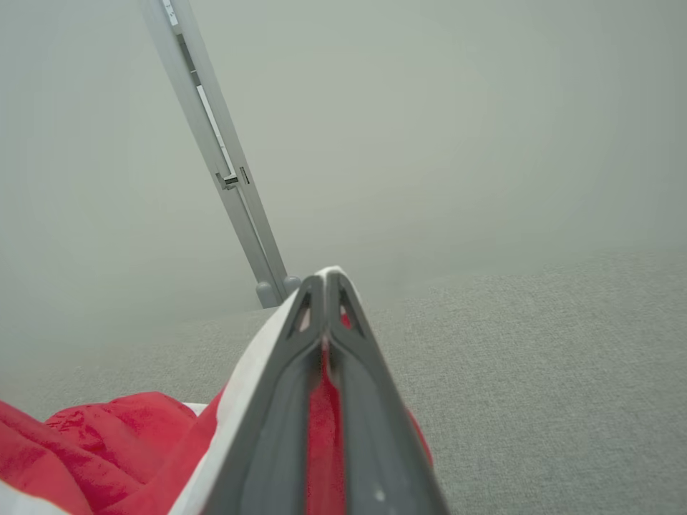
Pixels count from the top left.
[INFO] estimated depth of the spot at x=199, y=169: 675 millimeters
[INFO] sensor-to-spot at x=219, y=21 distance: 561 millimeters
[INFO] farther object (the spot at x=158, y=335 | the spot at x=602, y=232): The spot at x=602, y=232
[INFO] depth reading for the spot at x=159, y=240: 745 millimeters
